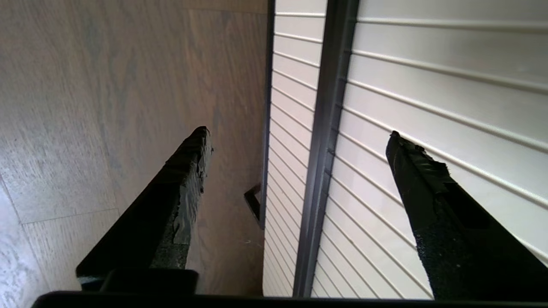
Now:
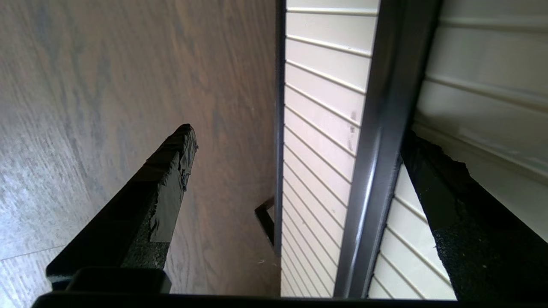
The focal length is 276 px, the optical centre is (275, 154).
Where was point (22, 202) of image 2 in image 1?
[55, 173]
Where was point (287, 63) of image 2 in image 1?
[274, 72]
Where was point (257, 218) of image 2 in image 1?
[246, 201]
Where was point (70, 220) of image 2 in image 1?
[92, 192]
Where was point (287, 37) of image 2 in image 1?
[274, 53]
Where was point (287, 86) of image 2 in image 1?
[273, 88]
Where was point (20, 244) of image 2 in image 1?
[50, 210]
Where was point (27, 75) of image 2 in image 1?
[73, 72]
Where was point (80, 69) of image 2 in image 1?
[113, 69]
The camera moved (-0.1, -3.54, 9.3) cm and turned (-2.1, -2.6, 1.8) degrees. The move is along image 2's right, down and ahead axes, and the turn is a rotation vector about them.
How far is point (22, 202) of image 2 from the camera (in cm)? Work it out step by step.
In image 1: (55, 173)
Lens distortion: small
Corrected for the turn = (55, 173) rotated by (2.1, 2.6, -1.8) degrees = (76, 169)
Shift in x = 76 - 22 = 54 px
Pixels from centre = 76 - 275 = -199 px
Depth = (focal length * move right - pixels from centre * move ahead) / shift = (276 * (-0.1) - (-199) * 9.3) / 54 = (-27.6 - (-1850.7)) / 54 = 1823.1 / 54 = 33.8 cm
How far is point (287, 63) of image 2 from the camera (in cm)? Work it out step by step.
In image 1: (274, 72)
Lens distortion: small
Corrected for the turn = (274, 72) rotated by (2.1, 2.6, -1.8) degrees = (284, 61)
Shift in x = 284 - 287 = -3 px, too small to triangulate
Estimated depth ≈ 25.6 cm
